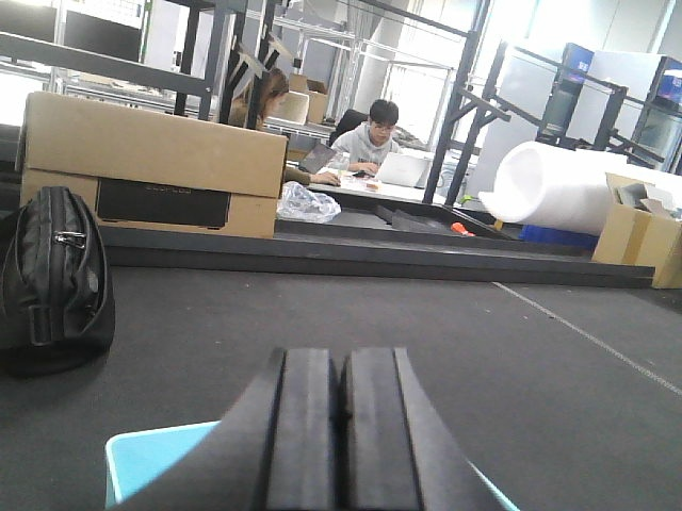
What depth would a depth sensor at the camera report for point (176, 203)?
Around 104.7 cm.
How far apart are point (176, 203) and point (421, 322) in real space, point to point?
Around 55.2 cm.
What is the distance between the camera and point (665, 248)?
Around 188.1 cm.
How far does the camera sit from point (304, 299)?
Around 107.0 cm.
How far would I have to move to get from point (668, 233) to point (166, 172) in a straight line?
Around 177.8 cm.
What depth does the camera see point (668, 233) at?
Around 190.7 cm.
